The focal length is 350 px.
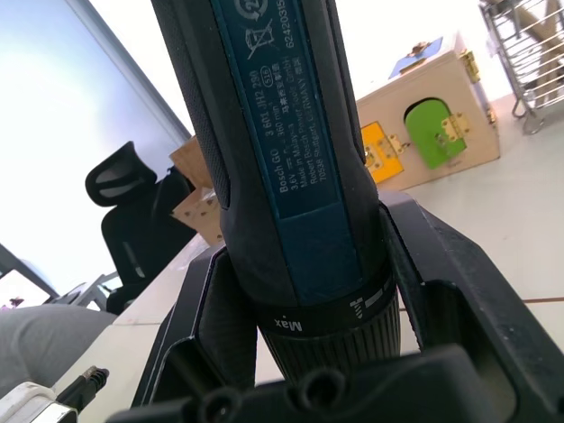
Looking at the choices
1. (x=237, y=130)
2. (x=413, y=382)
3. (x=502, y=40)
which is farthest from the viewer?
(x=502, y=40)

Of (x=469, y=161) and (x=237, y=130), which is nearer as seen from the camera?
(x=237, y=130)

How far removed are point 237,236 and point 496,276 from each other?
0.047m

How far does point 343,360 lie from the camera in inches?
3.09

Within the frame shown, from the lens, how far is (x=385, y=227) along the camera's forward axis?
0.235ft

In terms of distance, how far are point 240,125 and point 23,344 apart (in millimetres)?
993

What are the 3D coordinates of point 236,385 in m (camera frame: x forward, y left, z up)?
(0.065, 0.008, -0.032)

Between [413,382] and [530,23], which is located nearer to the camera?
[413,382]

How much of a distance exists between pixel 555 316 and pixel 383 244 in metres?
0.215

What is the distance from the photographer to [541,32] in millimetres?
343

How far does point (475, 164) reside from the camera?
39.3 centimetres

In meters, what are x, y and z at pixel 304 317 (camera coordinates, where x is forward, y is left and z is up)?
(0.073, -0.005, -0.022)

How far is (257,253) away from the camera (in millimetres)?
70

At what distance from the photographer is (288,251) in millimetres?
68

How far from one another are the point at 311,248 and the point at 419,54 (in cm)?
37.8

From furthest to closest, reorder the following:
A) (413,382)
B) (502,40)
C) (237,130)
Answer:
(502,40) > (237,130) > (413,382)

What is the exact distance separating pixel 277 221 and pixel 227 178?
0.012 metres

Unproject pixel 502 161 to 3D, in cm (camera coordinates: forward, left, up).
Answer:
(38.3, -24.2, 5.4)

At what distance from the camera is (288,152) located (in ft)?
0.204

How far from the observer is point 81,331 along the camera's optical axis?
845 millimetres

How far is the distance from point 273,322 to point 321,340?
0.011 m

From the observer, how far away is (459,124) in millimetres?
371
